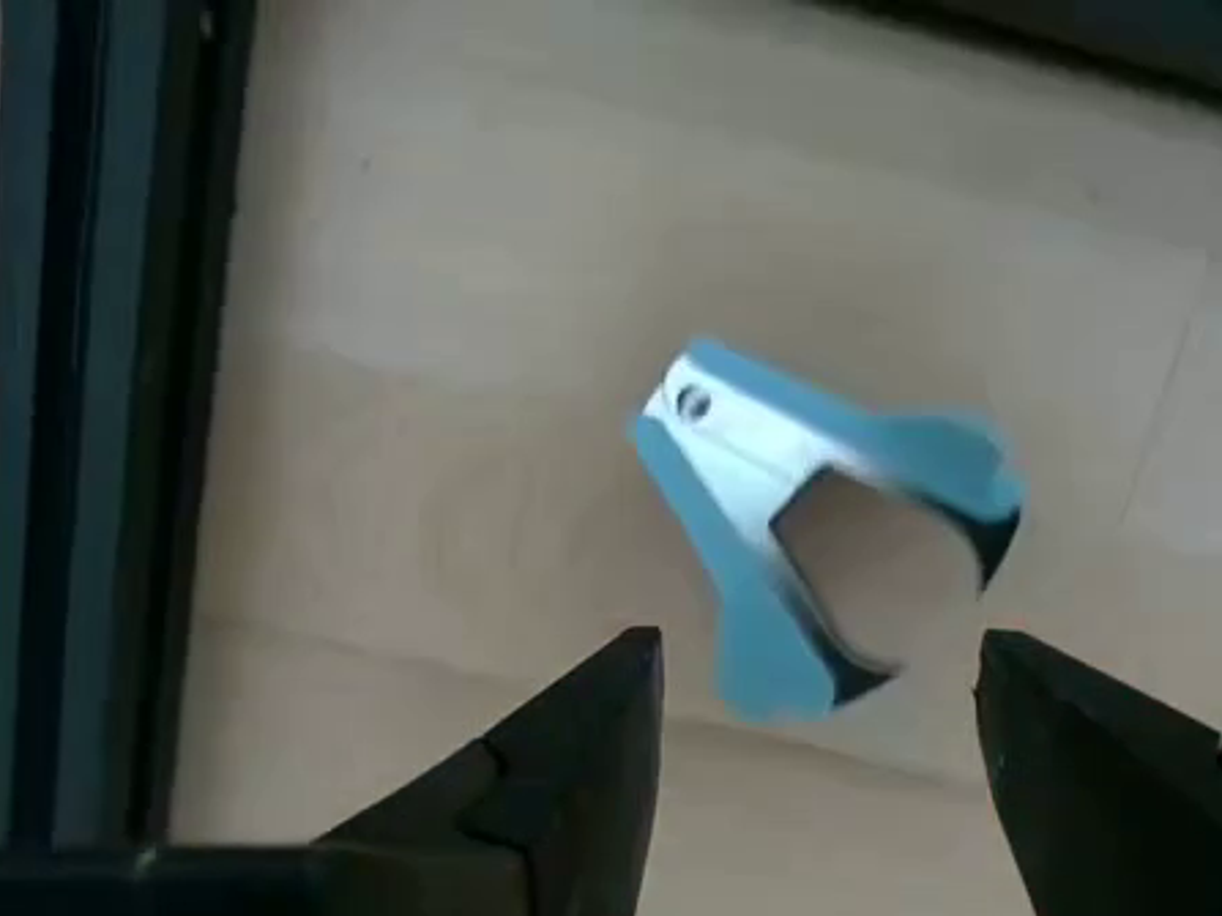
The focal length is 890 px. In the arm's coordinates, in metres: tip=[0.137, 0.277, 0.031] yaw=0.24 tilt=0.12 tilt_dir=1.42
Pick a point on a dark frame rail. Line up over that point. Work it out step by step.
Dark frame rail: at (86, 411)
Going straight down, the gripper lands at: (800, 618)
Gap right in the picture ≈ -0.096 m
Gap up in the picture ≈ 0.030 m
Picture right, in the arm's axes = (cos(yaw), sin(yaw)) = (cos(0.24), sin(0.24)) = (0.971, 0.238)
Picture up, in the arm's axes = (-sin(yaw), cos(yaw)) = (-0.238, 0.971)
Move = gap right × picture right + gap up × picture up = -0.096 × (0.971, 0.238) + 0.030 × (-0.238, 0.971) = (-0.100, 0.006) m
New position = tip + move = (0.137, 0.277) + (-0.100, 0.006) = (0.037, 0.283) m
Distance to move = √((-0.100)² + 0.006²) = 0.100 m
Lined up before the move (within 0.02 m)? 0.100 ≥ 0.02, so no
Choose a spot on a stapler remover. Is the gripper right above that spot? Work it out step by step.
Stapler remover: at (747, 477)
Going straight down, the gripper lands at: (800, 618)
Gap right in the picture ≈ -0.008 m
Gap up in the picture ≈ 0.019 m
Picture right, in the arm's axes = (cos(yaw), sin(yaw)) = (cos(0.24), sin(0.24)) = (0.971, 0.238)
Picture up, in the arm's axes = (-sin(yaw), cos(yaw)) = (-0.238, 0.971)
Move = gap right × picture right + gap up × picture up = -0.008 × (0.971, 0.238) + 0.019 × (-0.238, 0.971) = (-0.012, 0.017) m
New position = tip + move = (0.137, 0.277) + (-0.012, 0.017) = (0.125, 0.294) m
Distance to move = √((-0.012)² + 0.017²) = 0.021 m
Lined up (within 0.02 m)? 0.021 ≥ 0.02, so no
